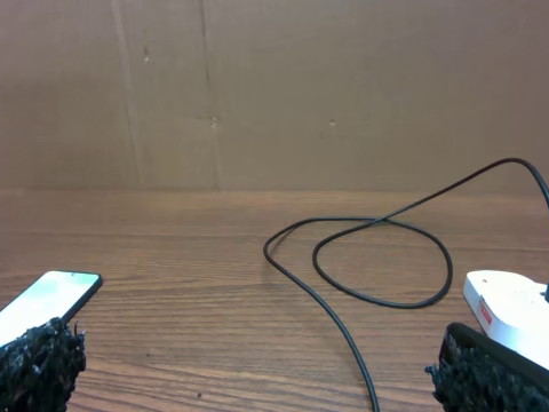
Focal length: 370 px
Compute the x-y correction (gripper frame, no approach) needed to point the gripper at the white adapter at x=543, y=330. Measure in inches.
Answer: 8.0 inches to the right, 4.8 inches down.
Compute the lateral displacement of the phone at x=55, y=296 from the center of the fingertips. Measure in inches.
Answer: 8.8 inches to the left.
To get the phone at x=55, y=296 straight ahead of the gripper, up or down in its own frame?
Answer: Down.
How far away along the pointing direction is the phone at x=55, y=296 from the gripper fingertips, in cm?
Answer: 24.4 centimeters.
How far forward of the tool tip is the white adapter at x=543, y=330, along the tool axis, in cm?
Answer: 13.5 centimeters.
